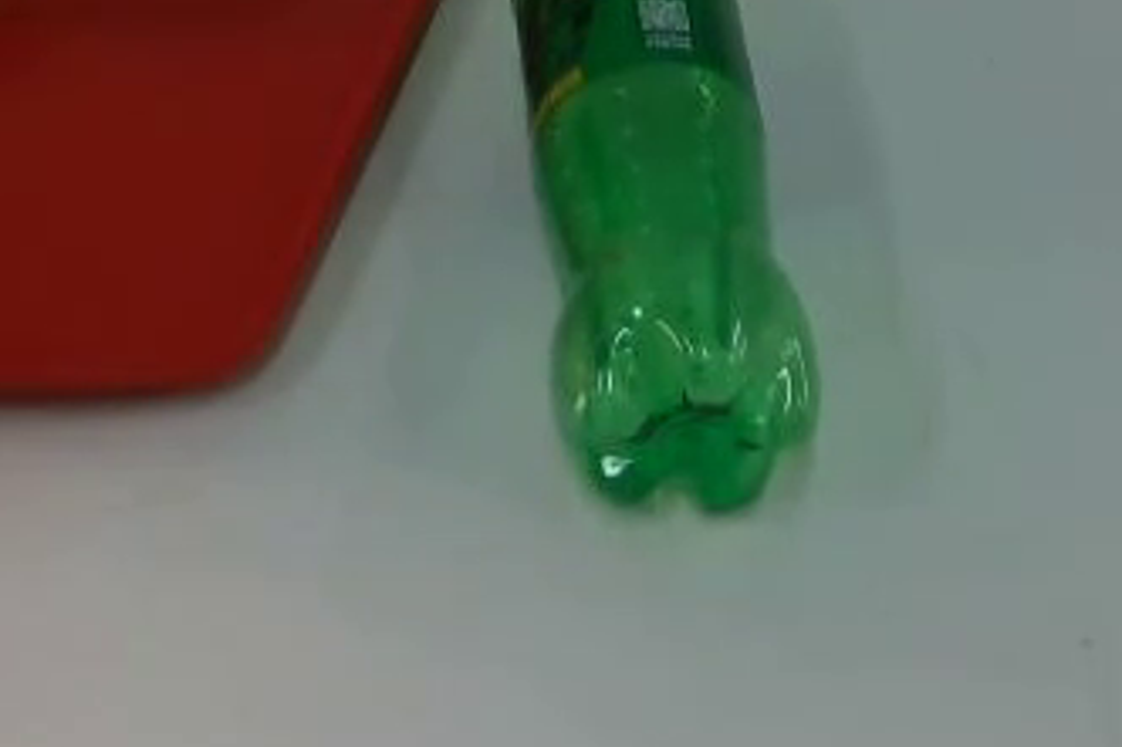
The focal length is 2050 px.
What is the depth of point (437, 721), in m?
0.451
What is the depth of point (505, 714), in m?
0.452
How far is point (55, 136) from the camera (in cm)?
56.8
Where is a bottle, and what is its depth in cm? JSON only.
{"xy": [687, 370], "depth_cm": 45.7}
